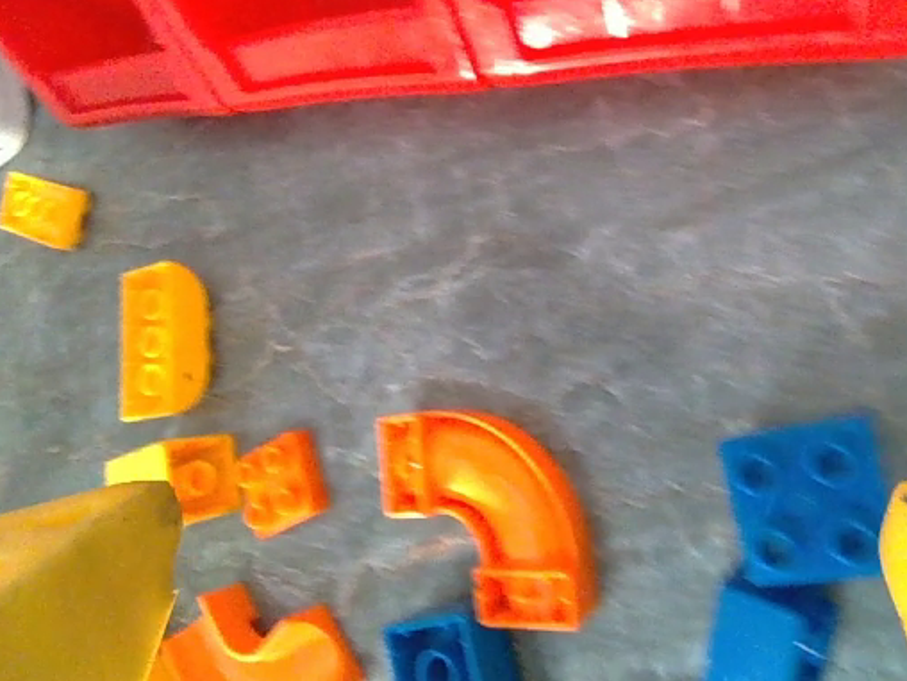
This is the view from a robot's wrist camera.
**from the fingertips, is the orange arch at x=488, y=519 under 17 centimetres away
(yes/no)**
yes

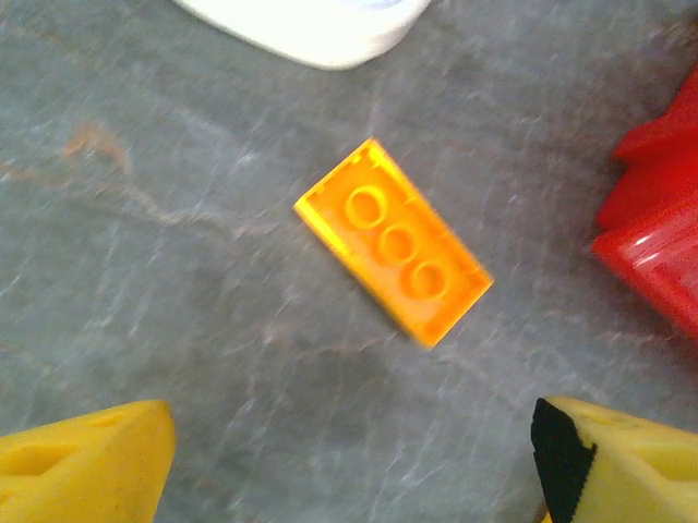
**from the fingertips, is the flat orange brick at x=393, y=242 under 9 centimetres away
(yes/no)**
yes

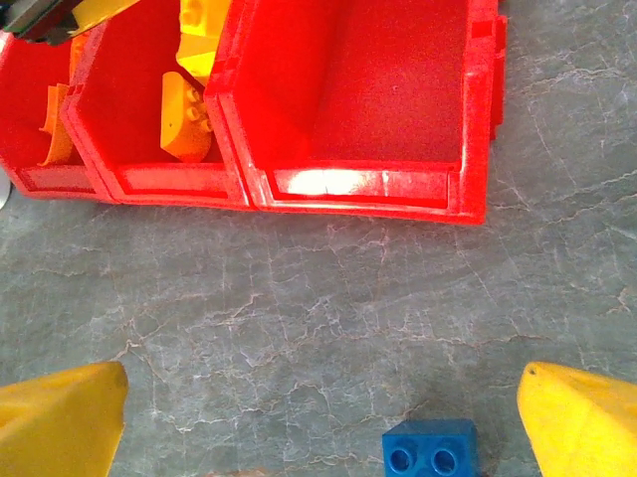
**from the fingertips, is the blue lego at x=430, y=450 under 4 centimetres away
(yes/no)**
no

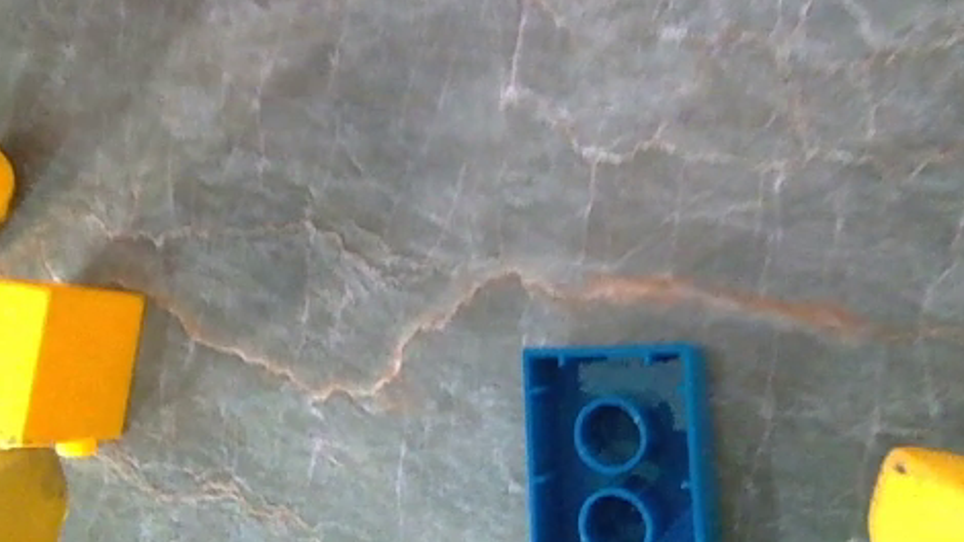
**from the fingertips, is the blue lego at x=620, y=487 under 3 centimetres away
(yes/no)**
no

